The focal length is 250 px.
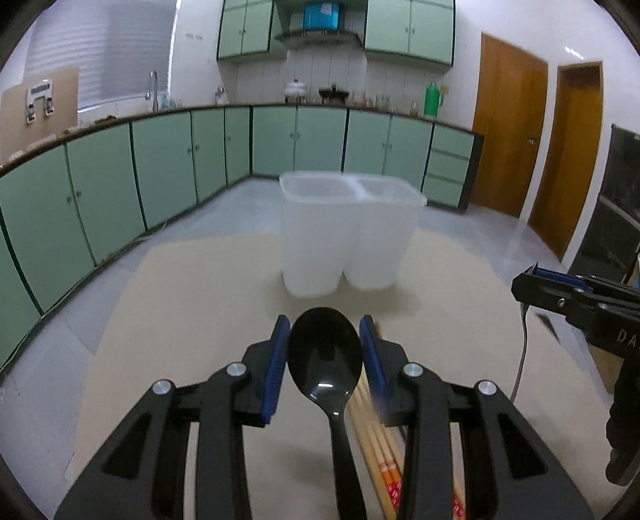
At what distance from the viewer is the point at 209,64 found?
6.106 feet

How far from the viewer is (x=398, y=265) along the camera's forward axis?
0.978 ft

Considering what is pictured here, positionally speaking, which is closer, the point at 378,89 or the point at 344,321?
the point at 344,321

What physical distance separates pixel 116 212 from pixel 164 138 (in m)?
0.545

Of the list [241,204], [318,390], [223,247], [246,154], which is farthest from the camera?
[246,154]

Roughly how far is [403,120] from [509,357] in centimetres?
207.7

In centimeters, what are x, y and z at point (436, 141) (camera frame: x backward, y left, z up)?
(-178.9, -96.5, 99.7)

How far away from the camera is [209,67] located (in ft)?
6.181

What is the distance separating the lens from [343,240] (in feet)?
0.832

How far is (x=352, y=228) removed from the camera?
0.246m

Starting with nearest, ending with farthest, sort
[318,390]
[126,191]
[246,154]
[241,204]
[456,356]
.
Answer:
[318,390], [456,356], [126,191], [241,204], [246,154]

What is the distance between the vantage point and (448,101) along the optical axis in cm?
196.3

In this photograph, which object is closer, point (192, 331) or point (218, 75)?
point (192, 331)

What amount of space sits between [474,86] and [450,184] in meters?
1.220

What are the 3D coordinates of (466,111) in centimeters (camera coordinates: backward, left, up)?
(-195.0, -150.6, 154.4)

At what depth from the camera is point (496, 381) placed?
0.611 feet

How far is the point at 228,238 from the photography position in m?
0.376

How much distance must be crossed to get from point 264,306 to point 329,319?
16.6 cm

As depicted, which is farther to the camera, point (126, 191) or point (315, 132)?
point (315, 132)

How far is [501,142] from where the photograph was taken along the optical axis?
1974 millimetres

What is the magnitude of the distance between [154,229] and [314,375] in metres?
1.717

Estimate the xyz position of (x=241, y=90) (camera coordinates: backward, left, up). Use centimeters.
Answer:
(-244.7, 95.2, 204.0)

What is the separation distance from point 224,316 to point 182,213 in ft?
5.731
